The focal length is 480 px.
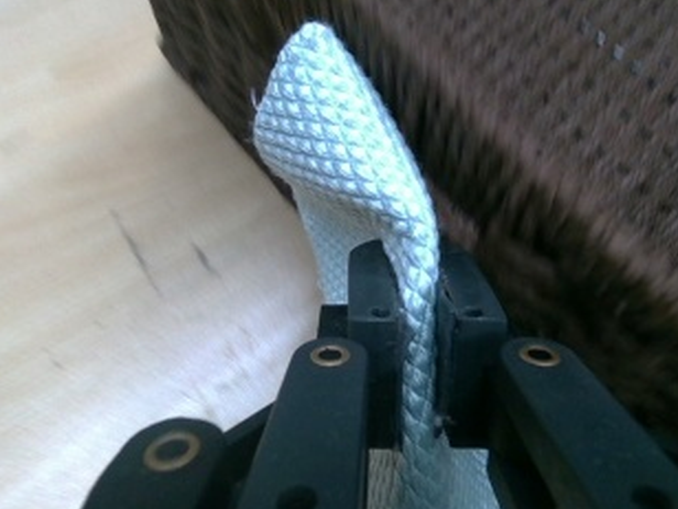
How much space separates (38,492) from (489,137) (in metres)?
0.175

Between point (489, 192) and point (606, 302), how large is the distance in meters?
0.034

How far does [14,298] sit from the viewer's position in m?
0.182

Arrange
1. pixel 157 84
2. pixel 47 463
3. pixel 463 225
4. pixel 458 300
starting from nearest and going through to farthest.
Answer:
pixel 458 300 → pixel 463 225 → pixel 47 463 → pixel 157 84

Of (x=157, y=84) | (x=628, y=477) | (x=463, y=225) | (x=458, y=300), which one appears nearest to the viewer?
(x=628, y=477)

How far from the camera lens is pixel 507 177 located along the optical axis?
0.101 meters

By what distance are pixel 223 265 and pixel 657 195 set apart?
0.187 meters

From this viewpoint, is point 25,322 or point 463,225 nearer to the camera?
point 463,225

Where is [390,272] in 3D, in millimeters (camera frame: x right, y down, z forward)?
(10, 3, 92)

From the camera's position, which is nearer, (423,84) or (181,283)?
(423,84)

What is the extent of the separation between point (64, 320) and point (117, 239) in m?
0.036

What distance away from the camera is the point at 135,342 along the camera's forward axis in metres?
0.178

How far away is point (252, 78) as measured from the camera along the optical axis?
0.163 meters

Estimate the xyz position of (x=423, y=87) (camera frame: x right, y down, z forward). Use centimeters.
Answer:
(1.7, -3.3, 9.4)

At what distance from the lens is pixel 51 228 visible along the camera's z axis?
0.194 m

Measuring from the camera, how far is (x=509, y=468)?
0.231 ft

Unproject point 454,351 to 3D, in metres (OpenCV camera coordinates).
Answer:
(0.019, 0.016, 0.077)

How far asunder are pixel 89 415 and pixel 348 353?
0.447 feet

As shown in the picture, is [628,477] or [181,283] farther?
[181,283]

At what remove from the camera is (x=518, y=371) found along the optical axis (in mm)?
67

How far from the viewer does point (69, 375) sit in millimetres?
173

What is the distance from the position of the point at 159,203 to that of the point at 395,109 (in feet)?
0.444

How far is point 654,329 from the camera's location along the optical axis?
9.2 centimetres
